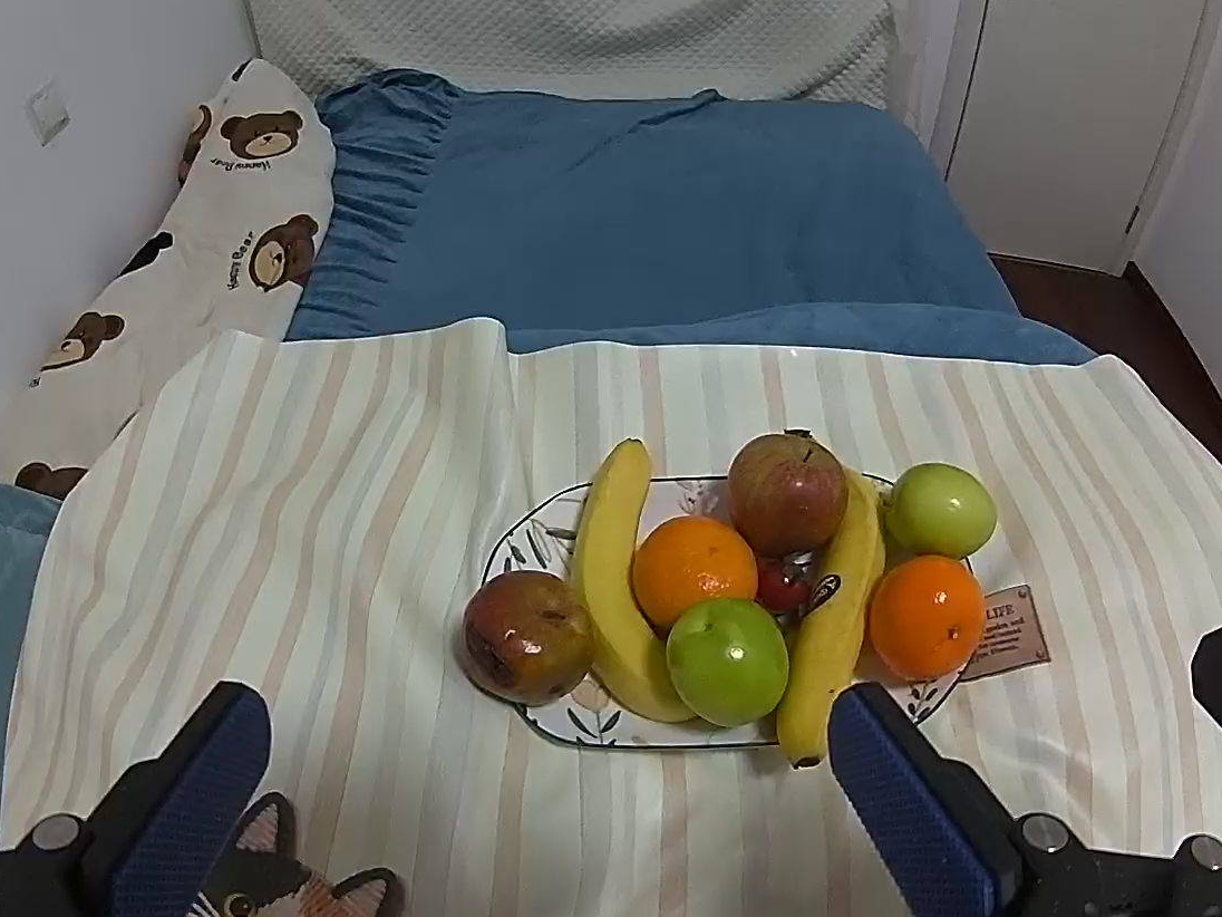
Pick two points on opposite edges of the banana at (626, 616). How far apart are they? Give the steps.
Actual size ≈ 13.3 cm
Opposite edges: (602, 465), (643, 717)
Apparent size = √((643 - 602)² + (717 - 465)²) = 255 px
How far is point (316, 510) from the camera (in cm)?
37.6
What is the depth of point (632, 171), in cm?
111.8
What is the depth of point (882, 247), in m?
0.95
